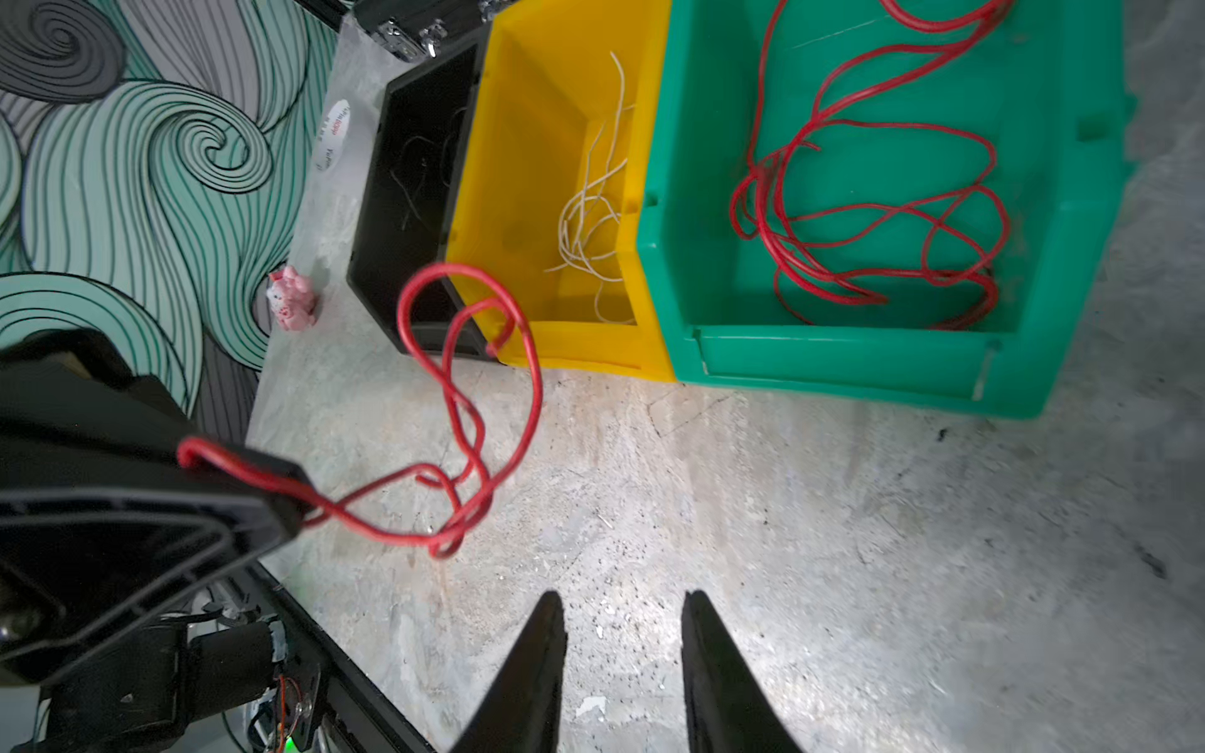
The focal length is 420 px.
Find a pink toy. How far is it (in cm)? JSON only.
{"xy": [290, 291], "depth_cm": 48.4}
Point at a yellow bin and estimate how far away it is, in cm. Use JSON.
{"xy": [550, 76], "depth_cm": 25.2}
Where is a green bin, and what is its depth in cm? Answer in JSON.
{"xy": [1069, 100], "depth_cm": 9.6}
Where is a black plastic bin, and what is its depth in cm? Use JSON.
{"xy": [428, 105], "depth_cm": 30.7}
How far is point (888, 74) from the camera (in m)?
0.186
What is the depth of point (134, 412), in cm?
10.5
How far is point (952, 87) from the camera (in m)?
0.172
